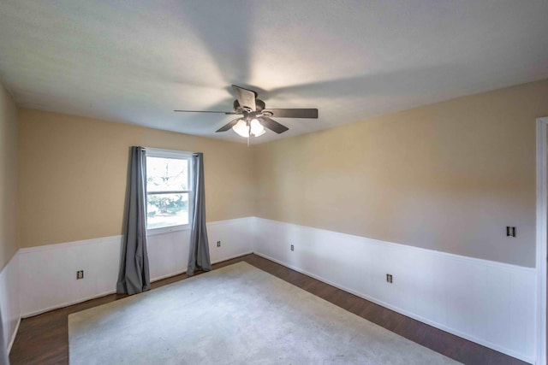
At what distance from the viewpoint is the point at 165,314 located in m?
2.58

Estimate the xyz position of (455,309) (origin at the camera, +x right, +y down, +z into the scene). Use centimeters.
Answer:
(190, 133, 225)

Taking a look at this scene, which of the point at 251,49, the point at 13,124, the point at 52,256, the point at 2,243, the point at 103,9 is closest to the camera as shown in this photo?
the point at 103,9

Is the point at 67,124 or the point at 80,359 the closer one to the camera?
the point at 80,359

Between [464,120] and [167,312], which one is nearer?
[464,120]

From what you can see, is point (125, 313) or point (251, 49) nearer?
point (251, 49)

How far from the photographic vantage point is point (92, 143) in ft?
9.73

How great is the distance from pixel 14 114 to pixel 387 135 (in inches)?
169

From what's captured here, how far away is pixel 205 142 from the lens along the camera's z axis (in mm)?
4148

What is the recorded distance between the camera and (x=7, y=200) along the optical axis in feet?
6.89

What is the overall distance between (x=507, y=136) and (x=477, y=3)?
1.53 metres

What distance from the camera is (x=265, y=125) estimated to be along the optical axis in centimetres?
226

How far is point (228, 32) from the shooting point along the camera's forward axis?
1.27 m

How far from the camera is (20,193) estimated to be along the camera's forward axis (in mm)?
2512

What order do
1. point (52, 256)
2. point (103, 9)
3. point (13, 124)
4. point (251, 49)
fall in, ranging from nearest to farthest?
1. point (103, 9)
2. point (251, 49)
3. point (13, 124)
4. point (52, 256)

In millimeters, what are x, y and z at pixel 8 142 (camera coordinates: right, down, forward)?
(-2627, -399, 2123)

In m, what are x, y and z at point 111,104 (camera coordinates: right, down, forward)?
(-1.84, -0.88, 2.43)

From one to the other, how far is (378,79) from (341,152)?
1.48 m

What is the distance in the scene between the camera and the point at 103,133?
304cm

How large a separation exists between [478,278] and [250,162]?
4.02 m

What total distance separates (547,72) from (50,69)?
13.0ft

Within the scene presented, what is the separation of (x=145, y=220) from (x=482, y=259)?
14.0 feet

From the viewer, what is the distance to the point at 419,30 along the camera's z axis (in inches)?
49.2
